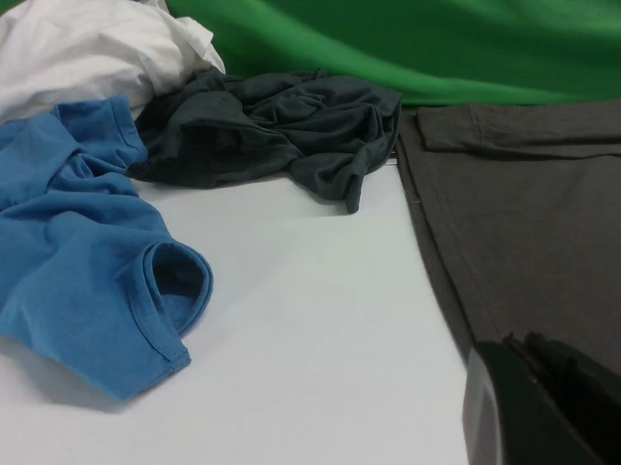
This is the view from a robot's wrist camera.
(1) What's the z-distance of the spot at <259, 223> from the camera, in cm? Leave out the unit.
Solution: 46.2
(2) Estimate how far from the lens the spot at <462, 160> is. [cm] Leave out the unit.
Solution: 54.4
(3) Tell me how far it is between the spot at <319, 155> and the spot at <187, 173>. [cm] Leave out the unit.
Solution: 11.7
